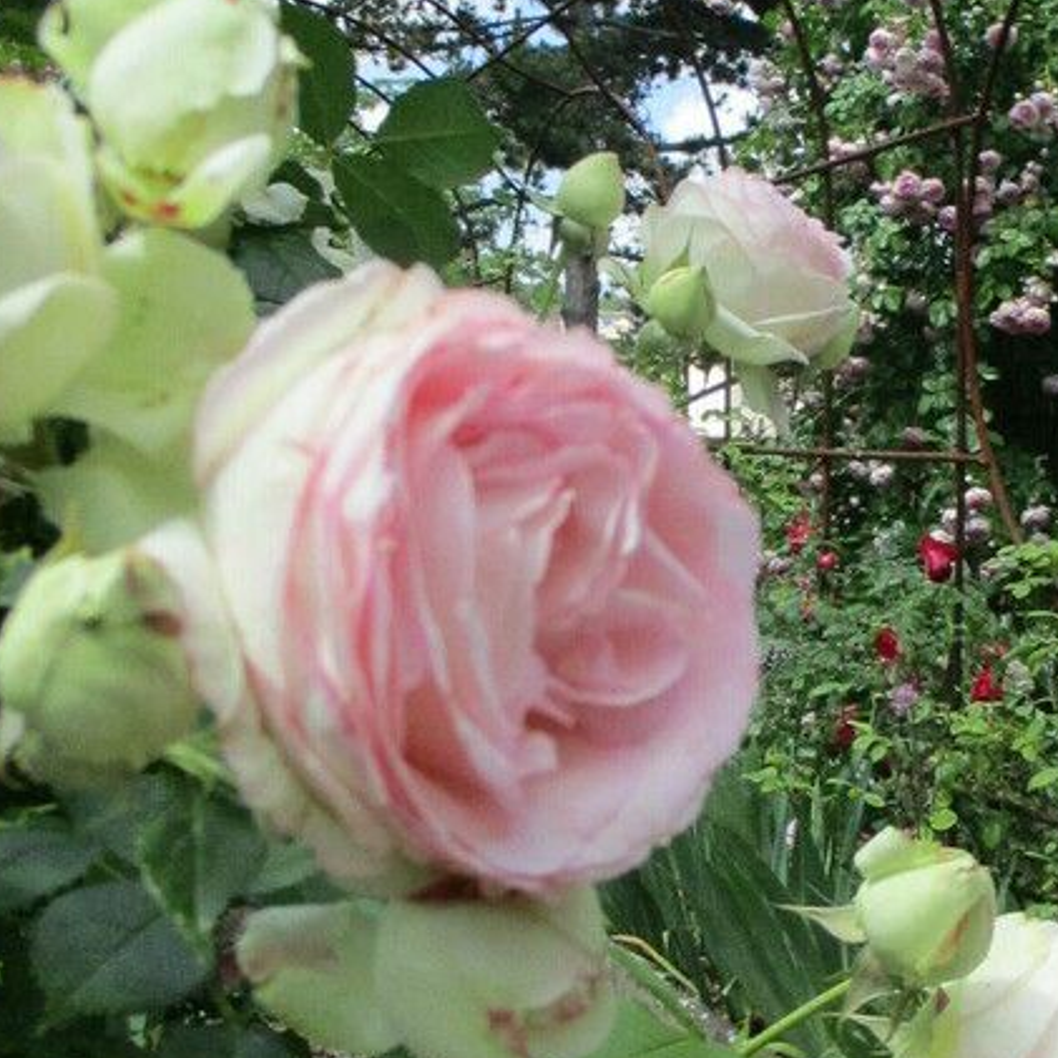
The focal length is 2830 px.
(1) Give your best guess for how wide the large pink rose bloom located at (463, 591) is.
A. 98 millimeters B. 57 millimeters C. 33 millimeters
Solution: A
(2) Give me the depth of the large pink rose bloom located at (463, 591).
A. 111 millimeters B. 217 millimeters C. 57 millimeters D. 423 millimeters
Solution: D
(3) How far from the white rose bud located at (174, 79) is the large pink rose bloom located at (463, 591)?
A. 178 millimeters B. 100 millimeters
Solution: B
(4) Guess how far the white rose bud located at (174, 79) is from the lens.
A. 453 millimeters B. 1261 millimeters C. 756 millimeters D. 2104 millimeters
Solution: A
